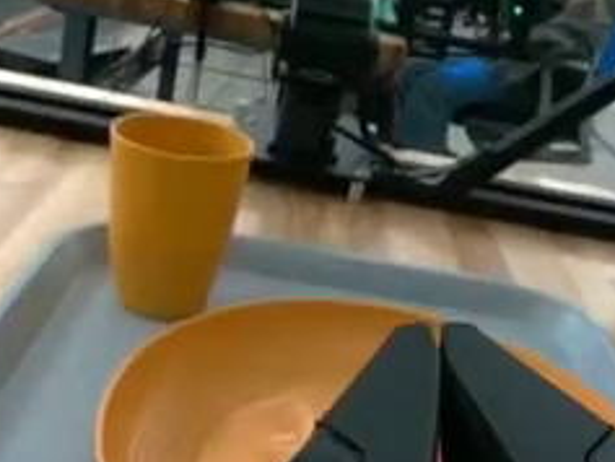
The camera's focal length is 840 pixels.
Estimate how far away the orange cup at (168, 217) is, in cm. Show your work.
True size: about 6.5 cm
Edges: (112, 210), (231, 225)
Size in the image = sqrt((231 - 112)^2 + (225 - 210)^2) = 120 px
Distance from the camera = focal length * true size / size in the image = 840 * 6.5 / 120 = 45.5 cm
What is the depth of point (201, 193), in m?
0.456
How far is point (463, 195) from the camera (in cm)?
77.3
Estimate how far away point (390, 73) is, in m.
0.768
